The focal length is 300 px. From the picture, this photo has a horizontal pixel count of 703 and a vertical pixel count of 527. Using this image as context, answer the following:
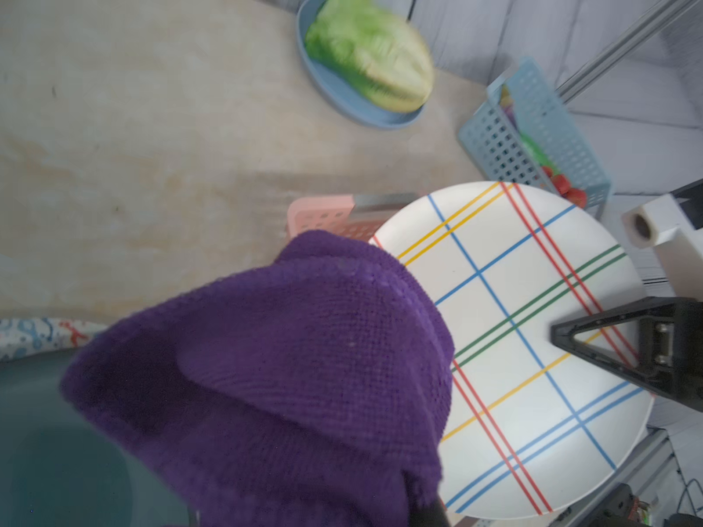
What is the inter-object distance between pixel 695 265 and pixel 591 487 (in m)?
0.168

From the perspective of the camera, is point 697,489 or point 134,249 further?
point 697,489

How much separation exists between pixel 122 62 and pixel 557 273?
42.8 centimetres

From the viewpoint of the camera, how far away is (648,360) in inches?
7.77

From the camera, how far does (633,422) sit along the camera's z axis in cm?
20.4

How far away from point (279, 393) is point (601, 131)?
0.782 meters

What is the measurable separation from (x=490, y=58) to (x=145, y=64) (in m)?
0.555

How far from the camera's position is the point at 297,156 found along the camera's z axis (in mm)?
355

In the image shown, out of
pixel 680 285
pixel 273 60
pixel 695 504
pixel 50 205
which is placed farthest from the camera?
pixel 695 504

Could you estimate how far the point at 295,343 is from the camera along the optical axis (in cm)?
6.8

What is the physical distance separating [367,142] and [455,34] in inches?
10.88

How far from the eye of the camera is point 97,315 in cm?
23.9

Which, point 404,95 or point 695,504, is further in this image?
point 695,504

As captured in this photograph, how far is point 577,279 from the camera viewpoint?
0.220 m

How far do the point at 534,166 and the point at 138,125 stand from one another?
19.53 inches

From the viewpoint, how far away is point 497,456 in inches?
8.75

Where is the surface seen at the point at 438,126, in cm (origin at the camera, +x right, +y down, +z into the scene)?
(14.6, -21.1, 48.7)

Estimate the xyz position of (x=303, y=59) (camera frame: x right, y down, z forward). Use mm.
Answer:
(-56, -232, 373)

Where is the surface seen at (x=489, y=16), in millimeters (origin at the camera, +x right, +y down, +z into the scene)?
(232, -384, 491)

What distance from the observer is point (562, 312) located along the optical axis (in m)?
0.221

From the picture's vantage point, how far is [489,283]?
0.230 metres

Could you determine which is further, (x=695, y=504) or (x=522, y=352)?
(x=695, y=504)

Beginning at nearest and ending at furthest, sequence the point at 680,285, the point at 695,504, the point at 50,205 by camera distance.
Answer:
the point at 680,285 < the point at 50,205 < the point at 695,504
